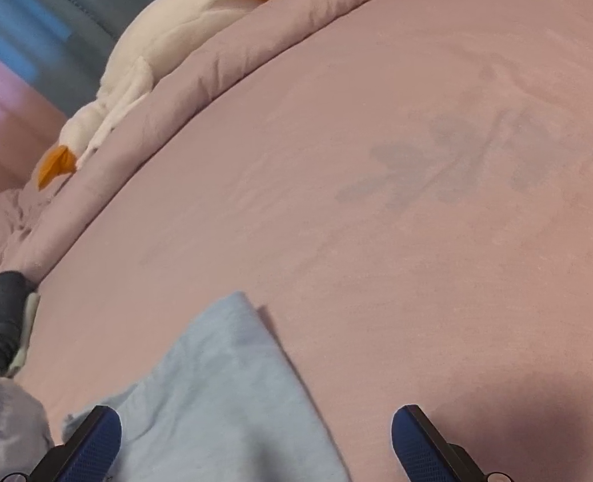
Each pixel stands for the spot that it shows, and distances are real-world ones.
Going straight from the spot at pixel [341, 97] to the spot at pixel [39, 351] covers 0.546 m.
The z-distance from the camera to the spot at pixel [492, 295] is 0.148 m.
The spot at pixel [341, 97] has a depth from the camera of 0.335 m.
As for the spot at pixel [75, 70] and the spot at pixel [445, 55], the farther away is the spot at pixel [75, 70].
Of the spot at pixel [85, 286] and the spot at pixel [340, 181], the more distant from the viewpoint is the spot at pixel [85, 286].
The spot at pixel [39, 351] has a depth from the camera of 0.423 m.
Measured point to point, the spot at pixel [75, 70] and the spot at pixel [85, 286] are 1.106 m apart.
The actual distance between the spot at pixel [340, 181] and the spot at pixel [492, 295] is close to 0.141 m.
